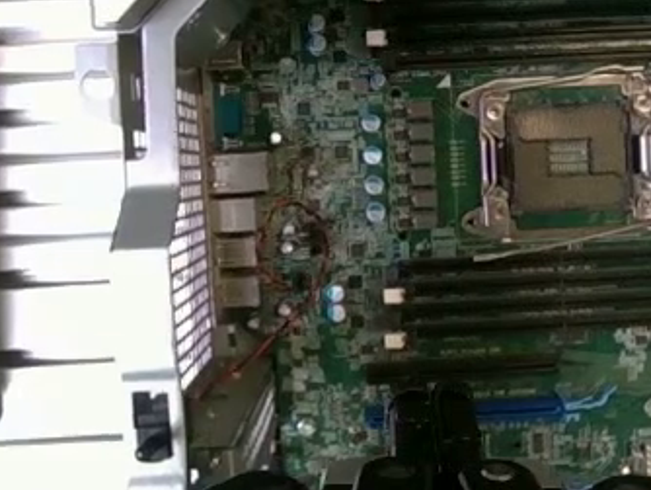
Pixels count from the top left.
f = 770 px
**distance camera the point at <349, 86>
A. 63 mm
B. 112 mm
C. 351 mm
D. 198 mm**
C. 351 mm

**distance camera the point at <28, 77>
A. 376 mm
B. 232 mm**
A. 376 mm

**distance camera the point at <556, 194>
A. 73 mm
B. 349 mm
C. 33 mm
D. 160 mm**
B. 349 mm

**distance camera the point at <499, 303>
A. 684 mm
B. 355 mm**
B. 355 mm

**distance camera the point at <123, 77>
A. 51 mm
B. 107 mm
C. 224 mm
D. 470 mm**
C. 224 mm

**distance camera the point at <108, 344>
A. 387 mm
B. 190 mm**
A. 387 mm

